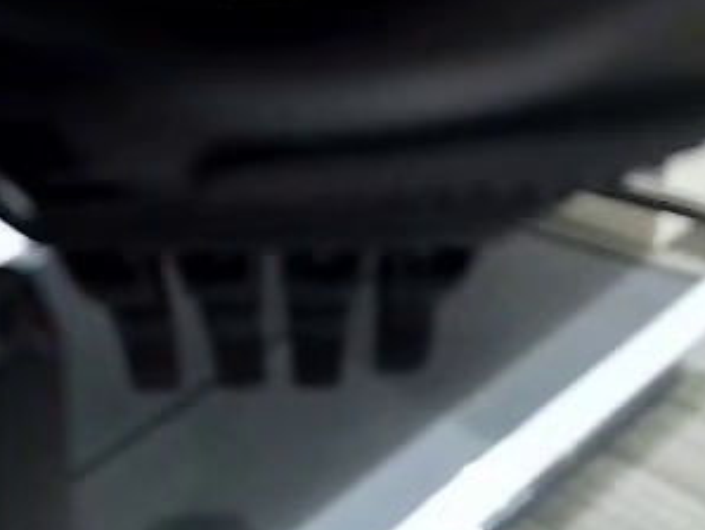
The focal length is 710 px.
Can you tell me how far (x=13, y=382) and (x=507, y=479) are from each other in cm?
51.6

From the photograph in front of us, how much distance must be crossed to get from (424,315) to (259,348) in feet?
0.094

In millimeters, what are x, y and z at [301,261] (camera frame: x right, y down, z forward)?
(-7, 0, 97)

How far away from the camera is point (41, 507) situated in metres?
0.086

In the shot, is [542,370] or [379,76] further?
[542,370]

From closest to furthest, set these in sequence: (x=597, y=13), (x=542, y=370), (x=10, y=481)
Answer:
(x=597, y=13) → (x=10, y=481) → (x=542, y=370)

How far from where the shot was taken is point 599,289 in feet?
2.255

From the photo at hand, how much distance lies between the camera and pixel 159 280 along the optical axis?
3.71 inches

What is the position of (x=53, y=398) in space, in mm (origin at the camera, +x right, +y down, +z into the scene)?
(-39, 17, 89)

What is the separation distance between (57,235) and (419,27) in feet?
0.132

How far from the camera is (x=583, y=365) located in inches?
24.14

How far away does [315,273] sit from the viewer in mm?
99

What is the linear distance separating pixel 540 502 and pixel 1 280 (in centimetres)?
66.1

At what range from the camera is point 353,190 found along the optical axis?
0.063 meters

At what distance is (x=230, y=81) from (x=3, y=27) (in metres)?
0.016

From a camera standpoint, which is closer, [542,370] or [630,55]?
[630,55]

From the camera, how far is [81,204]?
0.066 m

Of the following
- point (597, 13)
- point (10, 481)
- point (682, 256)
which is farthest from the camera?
point (682, 256)

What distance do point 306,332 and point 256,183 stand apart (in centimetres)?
5.3

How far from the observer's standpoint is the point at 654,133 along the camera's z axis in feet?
0.192

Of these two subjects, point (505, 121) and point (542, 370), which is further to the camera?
point (542, 370)

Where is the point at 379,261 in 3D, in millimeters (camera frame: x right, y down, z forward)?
(3, 0, 93)

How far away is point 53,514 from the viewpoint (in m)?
0.091
